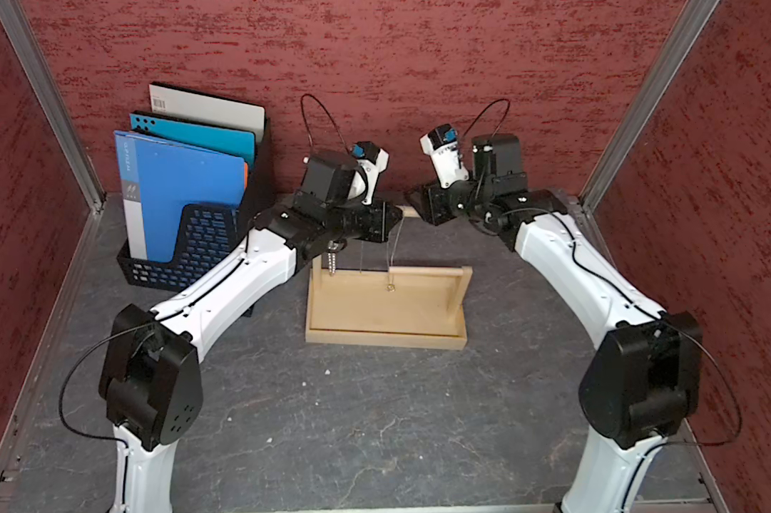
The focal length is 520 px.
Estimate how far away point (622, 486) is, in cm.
58.1
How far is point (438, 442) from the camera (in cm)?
87.1
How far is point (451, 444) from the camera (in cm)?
87.1
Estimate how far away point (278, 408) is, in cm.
90.9
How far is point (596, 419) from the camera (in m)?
0.544
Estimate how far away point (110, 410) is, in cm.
54.5
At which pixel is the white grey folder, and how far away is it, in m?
(204, 110), 0.997 m
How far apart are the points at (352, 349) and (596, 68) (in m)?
0.724
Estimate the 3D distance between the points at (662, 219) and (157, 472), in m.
1.007
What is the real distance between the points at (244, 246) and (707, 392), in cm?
85.0
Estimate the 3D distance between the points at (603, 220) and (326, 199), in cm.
88.1
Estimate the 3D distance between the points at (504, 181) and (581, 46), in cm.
46.6
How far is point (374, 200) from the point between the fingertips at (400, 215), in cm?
10.8
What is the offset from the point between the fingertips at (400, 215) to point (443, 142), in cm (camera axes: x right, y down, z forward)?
5.6, -10.7, -6.4
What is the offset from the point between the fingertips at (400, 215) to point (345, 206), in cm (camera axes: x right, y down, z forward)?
-9.5, -0.6, -11.1
